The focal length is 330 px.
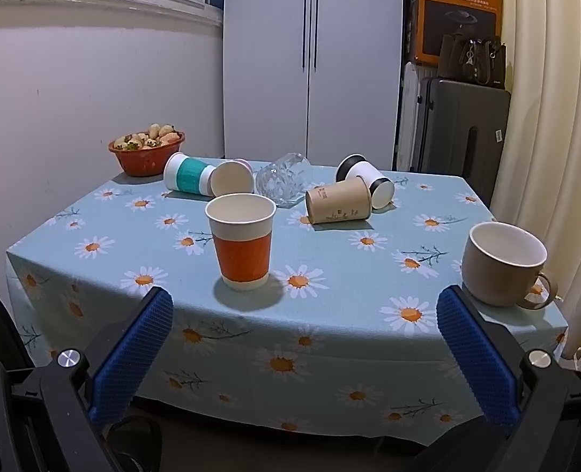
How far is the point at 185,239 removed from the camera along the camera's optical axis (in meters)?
0.458

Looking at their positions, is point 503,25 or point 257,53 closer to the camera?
point 503,25

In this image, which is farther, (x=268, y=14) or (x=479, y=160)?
(x=268, y=14)

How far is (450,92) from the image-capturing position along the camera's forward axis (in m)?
1.121

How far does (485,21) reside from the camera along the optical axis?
1.082 meters

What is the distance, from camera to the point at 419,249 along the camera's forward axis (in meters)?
0.439

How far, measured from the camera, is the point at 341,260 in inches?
16.52

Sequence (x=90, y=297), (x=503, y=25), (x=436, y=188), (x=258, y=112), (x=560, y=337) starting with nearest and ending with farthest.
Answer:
(x=560, y=337)
(x=90, y=297)
(x=436, y=188)
(x=503, y=25)
(x=258, y=112)

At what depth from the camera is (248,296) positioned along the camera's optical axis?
35.8 centimetres

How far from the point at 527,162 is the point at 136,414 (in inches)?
59.84

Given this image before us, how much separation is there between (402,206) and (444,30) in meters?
1.174

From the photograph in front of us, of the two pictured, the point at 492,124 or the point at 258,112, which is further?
the point at 258,112

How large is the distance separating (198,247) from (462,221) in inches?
16.76

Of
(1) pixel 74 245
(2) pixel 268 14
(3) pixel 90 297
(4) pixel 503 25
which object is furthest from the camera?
(2) pixel 268 14

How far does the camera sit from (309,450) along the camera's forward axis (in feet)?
1.836

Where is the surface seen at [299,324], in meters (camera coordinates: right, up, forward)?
(0.008, -0.089, 0.323)

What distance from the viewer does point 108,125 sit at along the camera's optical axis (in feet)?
3.112

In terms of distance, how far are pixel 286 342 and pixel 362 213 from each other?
0.242 m

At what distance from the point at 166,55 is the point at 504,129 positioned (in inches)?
58.65

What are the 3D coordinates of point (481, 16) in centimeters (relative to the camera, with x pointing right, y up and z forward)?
(88.7, 99.0, 107.7)

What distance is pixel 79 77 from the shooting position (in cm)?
75.2

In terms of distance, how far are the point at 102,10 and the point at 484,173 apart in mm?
1607

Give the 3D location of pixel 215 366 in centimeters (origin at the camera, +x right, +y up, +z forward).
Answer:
(-9.3, -16.2, 37.7)
